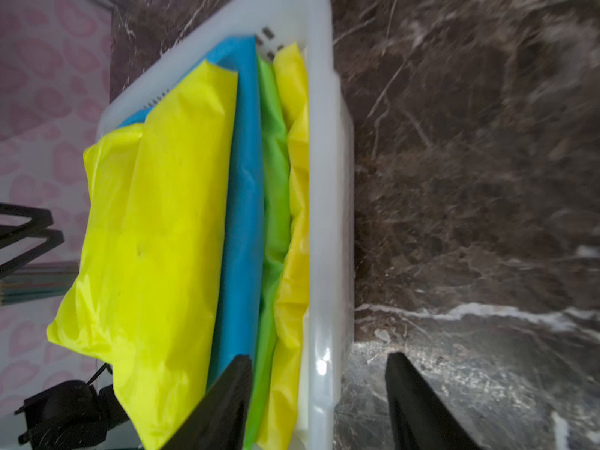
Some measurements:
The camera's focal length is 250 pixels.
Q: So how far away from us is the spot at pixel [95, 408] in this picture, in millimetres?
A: About 397 millimetres.
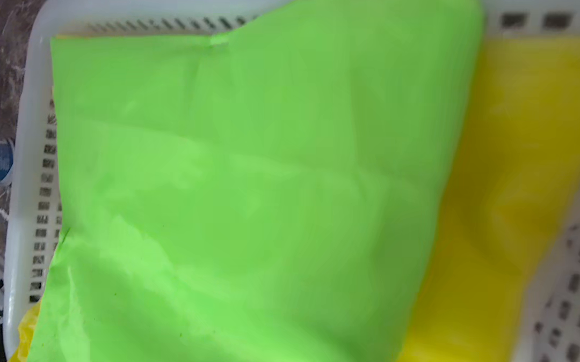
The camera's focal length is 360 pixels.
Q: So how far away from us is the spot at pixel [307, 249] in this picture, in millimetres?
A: About 128 millimetres.
